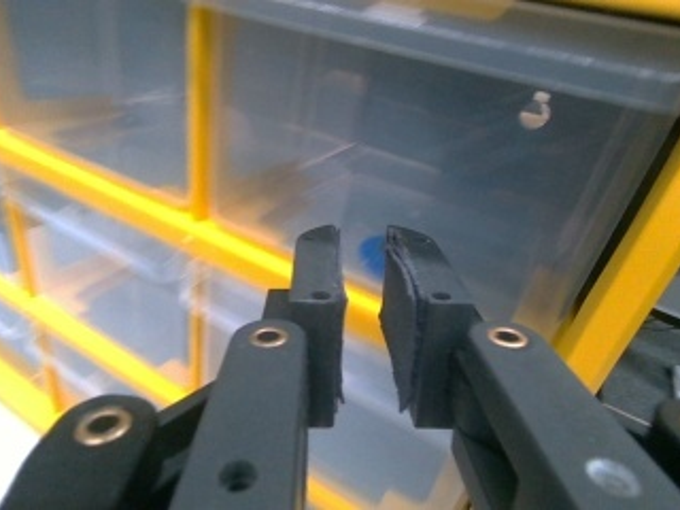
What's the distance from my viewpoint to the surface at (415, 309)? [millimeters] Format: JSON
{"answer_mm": 83}
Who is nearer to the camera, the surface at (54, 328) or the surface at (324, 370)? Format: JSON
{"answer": "surface at (324, 370)"}
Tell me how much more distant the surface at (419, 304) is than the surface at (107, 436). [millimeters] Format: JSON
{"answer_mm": 26}
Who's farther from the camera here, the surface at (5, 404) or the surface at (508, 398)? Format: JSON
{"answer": "surface at (5, 404)"}
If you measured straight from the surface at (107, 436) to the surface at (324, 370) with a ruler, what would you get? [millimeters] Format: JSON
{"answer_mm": 37}
